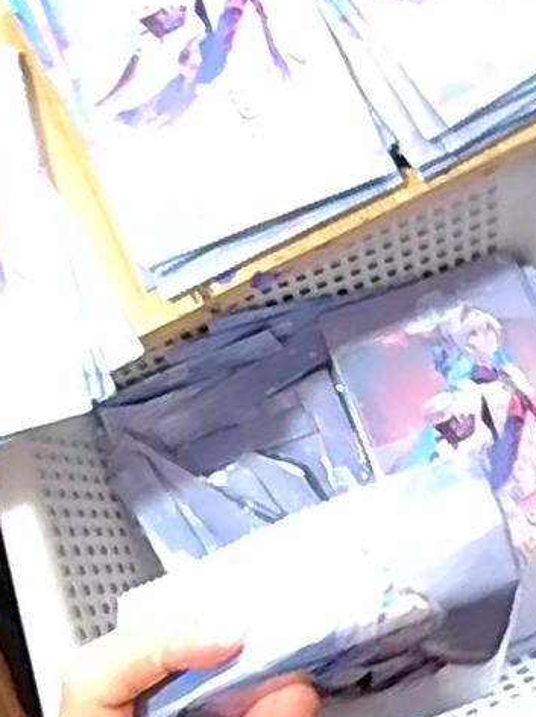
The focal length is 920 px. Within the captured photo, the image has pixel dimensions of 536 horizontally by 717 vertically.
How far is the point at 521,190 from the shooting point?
0.514 m

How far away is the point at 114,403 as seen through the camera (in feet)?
1.784

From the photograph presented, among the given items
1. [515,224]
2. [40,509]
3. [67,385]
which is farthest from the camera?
[515,224]

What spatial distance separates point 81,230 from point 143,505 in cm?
18.9

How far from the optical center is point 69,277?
40.5 centimetres

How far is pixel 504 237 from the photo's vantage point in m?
0.538

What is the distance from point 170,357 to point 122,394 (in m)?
0.036

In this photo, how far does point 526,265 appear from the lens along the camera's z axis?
539 mm

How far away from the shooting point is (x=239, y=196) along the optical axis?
0.411m

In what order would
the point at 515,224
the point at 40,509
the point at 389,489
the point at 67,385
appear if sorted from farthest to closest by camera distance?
the point at 515,224 → the point at 40,509 → the point at 67,385 → the point at 389,489

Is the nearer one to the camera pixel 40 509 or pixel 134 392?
pixel 40 509

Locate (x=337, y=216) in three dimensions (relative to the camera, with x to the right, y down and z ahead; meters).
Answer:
(0.031, -0.064, 0.408)

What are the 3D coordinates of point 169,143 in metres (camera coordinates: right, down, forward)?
(-0.045, -0.098, 0.412)

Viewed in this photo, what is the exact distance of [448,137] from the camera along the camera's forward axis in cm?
40.5

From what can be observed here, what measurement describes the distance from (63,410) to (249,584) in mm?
142

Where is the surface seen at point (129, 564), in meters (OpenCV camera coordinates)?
(-0.077, 0.114, 0.526)

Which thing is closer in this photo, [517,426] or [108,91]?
[108,91]

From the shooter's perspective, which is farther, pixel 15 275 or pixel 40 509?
pixel 40 509

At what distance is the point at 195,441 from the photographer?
0.554 metres

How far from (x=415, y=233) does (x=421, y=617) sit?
282 millimetres

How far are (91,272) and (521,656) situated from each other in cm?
28.1

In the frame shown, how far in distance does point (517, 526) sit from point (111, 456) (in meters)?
0.232

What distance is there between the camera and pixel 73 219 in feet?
1.349
